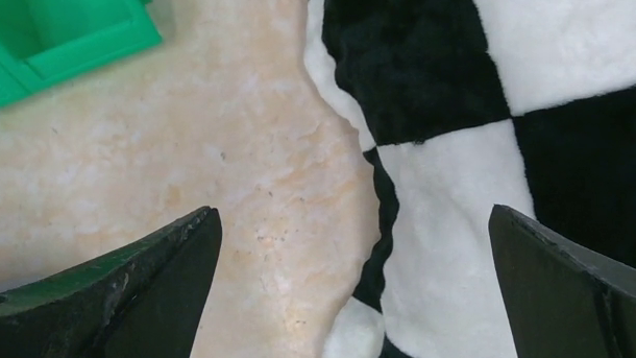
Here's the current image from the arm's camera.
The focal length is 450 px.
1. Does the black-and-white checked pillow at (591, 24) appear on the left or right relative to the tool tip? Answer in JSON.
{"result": "right"}
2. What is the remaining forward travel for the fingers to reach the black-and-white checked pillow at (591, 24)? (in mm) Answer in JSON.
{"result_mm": 119}
